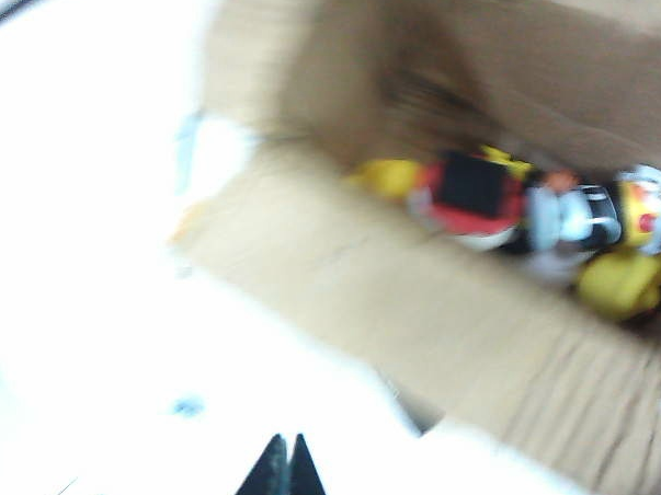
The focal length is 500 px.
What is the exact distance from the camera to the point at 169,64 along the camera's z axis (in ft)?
1.242

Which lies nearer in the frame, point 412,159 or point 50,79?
point 412,159

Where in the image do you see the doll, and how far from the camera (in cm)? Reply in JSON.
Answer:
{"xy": [595, 220], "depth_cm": 22.6}

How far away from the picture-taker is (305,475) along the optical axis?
82 millimetres

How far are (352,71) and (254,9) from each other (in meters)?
0.063

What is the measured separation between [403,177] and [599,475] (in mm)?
167

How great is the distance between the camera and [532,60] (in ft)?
0.696

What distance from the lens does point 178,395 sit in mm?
295

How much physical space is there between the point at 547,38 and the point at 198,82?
0.146 metres

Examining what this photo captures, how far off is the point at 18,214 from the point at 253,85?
23.4cm

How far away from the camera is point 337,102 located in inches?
10.09

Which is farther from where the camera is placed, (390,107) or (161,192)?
(161,192)

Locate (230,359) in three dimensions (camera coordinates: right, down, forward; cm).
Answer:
(-6.0, 6.7, 30.0)

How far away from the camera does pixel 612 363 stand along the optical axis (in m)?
0.158

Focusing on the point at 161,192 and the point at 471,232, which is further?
the point at 161,192

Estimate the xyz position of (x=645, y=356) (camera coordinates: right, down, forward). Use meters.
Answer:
(0.099, 0.034, 0.157)

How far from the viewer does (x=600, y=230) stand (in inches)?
8.88

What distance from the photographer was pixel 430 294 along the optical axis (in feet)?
0.587
